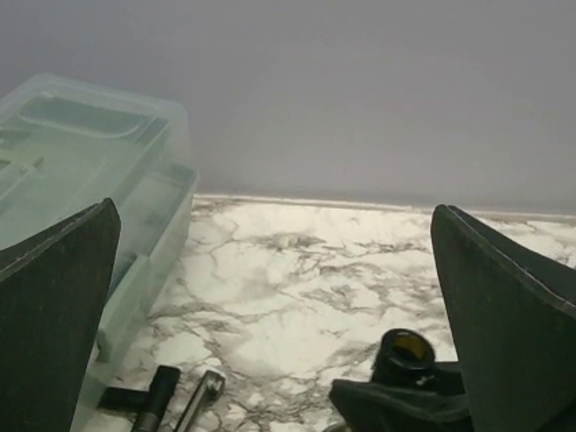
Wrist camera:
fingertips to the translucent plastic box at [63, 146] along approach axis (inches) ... 9.8
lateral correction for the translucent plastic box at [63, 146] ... left
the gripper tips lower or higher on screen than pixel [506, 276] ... higher
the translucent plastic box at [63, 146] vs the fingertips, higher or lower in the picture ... higher
